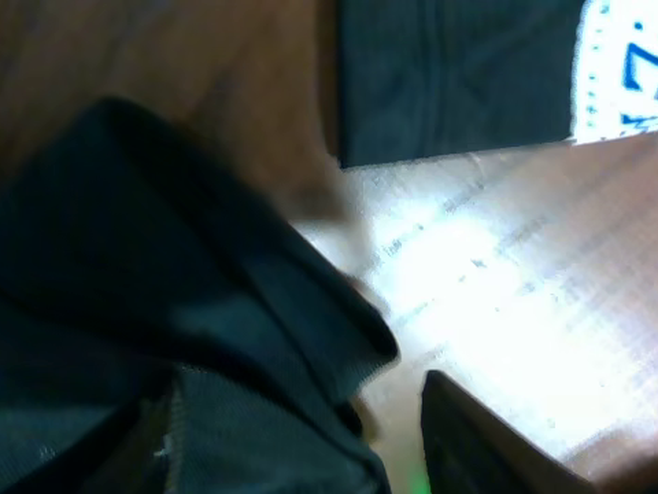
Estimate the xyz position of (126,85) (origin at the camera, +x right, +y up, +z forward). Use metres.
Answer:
(-0.040, 0.032, 0.084)

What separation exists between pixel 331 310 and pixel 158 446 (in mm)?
47

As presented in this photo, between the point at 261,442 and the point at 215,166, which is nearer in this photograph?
the point at 215,166

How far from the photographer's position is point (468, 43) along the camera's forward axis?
0.281 feet

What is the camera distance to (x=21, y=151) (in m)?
0.087

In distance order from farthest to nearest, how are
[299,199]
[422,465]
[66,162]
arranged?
[422,465] → [299,199] → [66,162]

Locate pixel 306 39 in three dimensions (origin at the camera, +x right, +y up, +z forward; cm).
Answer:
(-0.4, 4.0, 8.5)

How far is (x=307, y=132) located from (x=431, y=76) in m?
0.027

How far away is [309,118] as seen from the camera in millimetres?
92

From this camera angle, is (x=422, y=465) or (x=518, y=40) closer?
(x=518, y=40)

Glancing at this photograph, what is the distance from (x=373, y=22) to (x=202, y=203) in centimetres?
4.8

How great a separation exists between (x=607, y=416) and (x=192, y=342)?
13.5 cm

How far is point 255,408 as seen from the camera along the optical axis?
10.9cm

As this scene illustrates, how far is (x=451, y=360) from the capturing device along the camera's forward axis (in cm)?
12.9

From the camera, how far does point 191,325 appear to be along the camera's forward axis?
0.318 feet

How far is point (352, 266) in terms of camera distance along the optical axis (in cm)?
11.0

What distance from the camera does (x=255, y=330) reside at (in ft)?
0.337

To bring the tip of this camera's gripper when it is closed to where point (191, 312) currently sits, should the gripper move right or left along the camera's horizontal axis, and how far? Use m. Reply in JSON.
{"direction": "left", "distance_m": 0.024}

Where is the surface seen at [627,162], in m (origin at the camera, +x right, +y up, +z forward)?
(0.069, 0.020, 0.107)

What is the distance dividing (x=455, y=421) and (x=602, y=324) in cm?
7.7

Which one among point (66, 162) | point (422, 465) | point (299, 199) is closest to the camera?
point (66, 162)

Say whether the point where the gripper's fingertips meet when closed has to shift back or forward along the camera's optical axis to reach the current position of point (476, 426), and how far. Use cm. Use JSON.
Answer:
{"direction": "back", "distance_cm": 2.0}

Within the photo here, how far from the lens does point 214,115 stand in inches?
3.51

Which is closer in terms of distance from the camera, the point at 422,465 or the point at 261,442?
the point at 261,442

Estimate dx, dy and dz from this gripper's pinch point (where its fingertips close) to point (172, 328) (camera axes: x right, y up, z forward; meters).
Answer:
(-0.028, 0.016, 0.001)

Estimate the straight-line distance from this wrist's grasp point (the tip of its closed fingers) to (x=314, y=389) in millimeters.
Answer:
19
